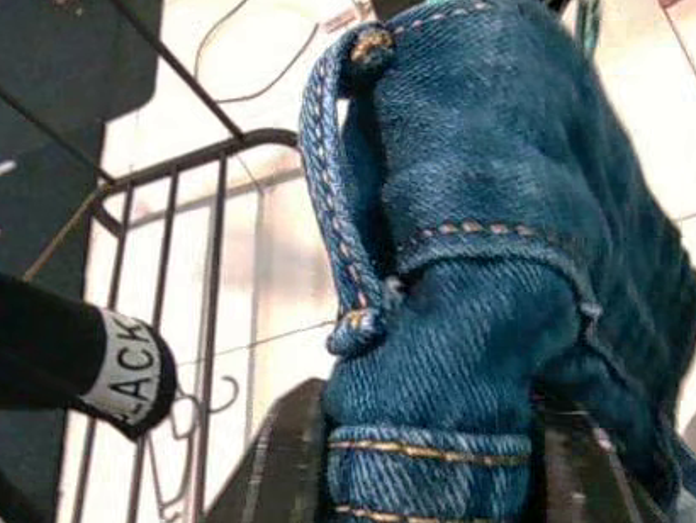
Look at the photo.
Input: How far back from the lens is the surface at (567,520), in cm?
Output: The surface at (567,520) sits about 7.0 cm away.
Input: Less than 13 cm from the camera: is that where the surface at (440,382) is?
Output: yep
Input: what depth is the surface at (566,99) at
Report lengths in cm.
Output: It's 10.5 cm away.
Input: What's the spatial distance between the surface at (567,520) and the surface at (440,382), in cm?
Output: Close to 2.0 cm.
